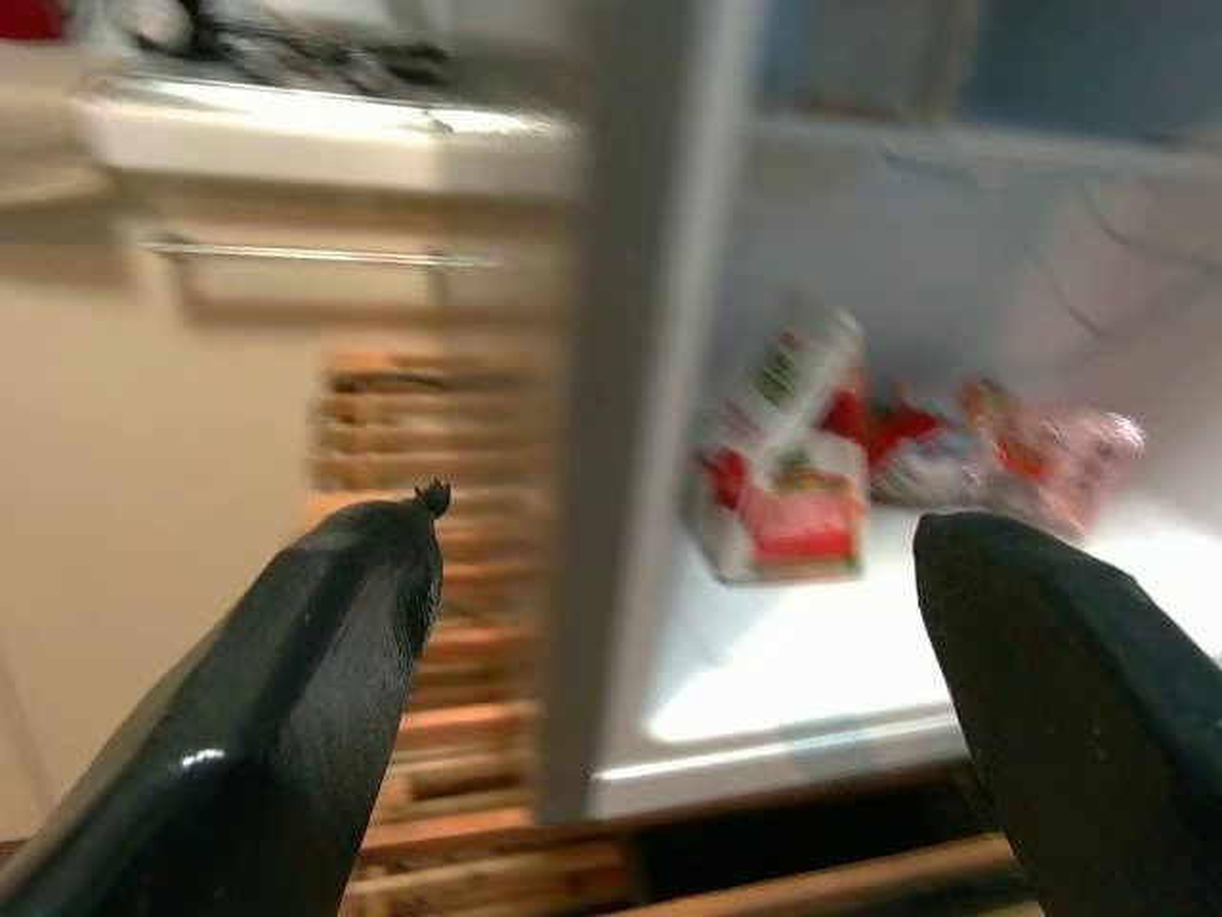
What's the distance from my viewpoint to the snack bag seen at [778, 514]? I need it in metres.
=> Its depth is about 0.33 metres.
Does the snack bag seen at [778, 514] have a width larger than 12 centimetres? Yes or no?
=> no
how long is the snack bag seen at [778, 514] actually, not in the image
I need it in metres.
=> Around 0.11 metres, longest side.
